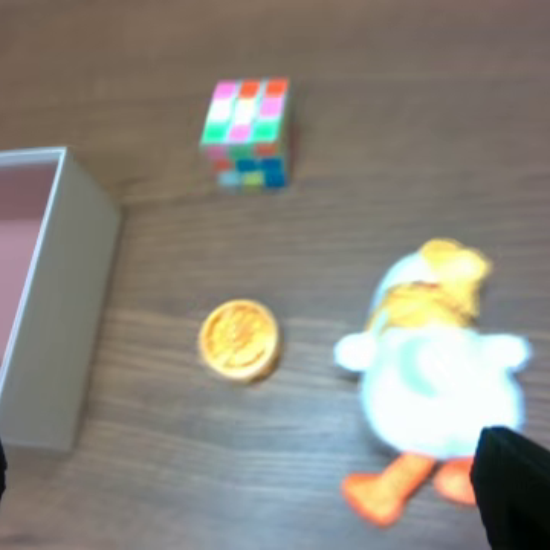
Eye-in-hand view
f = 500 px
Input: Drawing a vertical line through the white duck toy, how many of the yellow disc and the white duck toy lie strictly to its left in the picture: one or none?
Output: one
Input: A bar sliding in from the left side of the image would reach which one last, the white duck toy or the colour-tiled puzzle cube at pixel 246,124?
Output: the white duck toy
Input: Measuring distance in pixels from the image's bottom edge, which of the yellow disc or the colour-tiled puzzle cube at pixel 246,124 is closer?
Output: the yellow disc
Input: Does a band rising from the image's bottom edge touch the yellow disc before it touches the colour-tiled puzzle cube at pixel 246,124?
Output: yes
